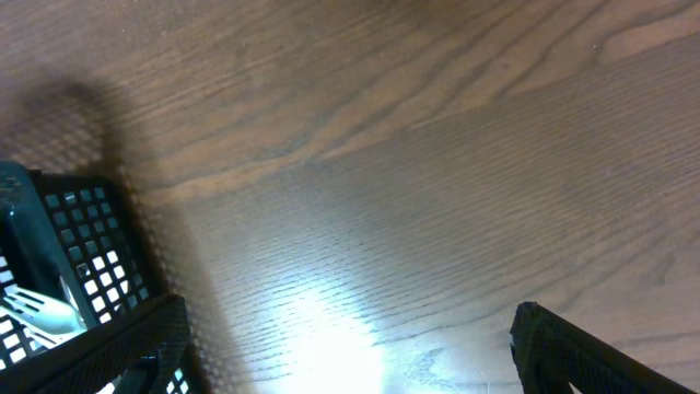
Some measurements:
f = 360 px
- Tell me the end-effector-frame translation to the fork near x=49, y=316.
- The TCP reaches the fork near x=49, y=316 after a tool-frame translation of 24.1 cm left, 13.6 cm down and 14.4 cm forward.
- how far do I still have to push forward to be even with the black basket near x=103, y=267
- Ignoring sideways offset, the black basket is ahead of the fingertips along the gripper's axis by 12.9 cm.
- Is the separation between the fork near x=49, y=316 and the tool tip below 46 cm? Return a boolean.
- true
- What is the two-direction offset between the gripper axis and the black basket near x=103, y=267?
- To center the black basket near x=103, y=267 on the tool axis, the gripper moves 17.0 cm left and 7.6 cm down.
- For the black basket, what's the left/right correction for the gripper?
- Relative to the jaws, the side-to-side position of the black basket is 17.0 cm left.
